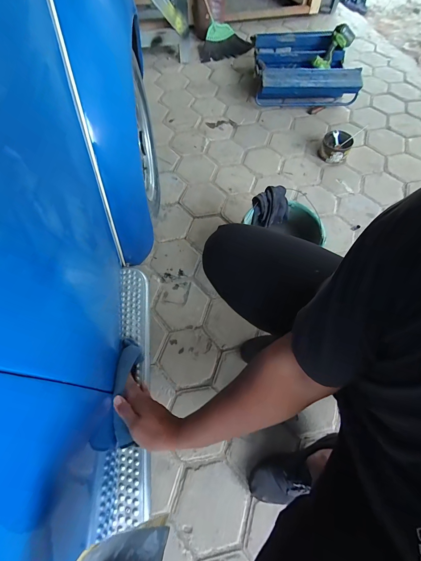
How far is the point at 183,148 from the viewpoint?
137.2cm

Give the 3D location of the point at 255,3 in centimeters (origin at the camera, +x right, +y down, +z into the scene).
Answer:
(33.6, -205.5, 193.4)

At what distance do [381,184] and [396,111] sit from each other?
0.56 metres

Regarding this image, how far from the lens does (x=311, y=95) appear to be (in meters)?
1.42

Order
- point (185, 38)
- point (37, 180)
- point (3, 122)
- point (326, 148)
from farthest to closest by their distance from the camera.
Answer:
point (185, 38), point (326, 148), point (37, 180), point (3, 122)

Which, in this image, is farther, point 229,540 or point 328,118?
point 328,118

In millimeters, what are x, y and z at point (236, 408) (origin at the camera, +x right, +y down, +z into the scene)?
(42, 211, 430)

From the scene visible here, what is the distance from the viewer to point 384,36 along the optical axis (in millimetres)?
1806

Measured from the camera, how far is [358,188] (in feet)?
4.05

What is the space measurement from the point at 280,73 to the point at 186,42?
74.1 centimetres

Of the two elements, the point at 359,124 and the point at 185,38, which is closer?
the point at 359,124

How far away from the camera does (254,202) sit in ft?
3.06

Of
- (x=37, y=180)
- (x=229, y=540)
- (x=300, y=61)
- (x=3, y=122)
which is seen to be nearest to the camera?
(x=3, y=122)

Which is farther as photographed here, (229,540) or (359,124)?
(359,124)

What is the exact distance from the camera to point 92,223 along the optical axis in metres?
0.48

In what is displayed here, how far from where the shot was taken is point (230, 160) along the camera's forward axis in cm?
136.6

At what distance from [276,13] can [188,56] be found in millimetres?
809

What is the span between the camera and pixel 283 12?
6.234 ft

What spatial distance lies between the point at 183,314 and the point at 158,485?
51.8 centimetres

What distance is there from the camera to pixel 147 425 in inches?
18.88

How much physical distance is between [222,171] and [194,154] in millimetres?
201

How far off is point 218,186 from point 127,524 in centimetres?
123.0

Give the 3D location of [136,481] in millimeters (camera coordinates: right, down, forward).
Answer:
(-158, 428, 554)
